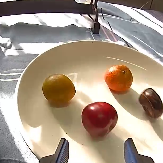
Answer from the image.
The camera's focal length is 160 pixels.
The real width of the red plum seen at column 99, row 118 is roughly four centimetres.
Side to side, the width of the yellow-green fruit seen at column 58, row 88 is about four centimetres.
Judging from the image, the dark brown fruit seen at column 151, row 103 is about four centimetres long.
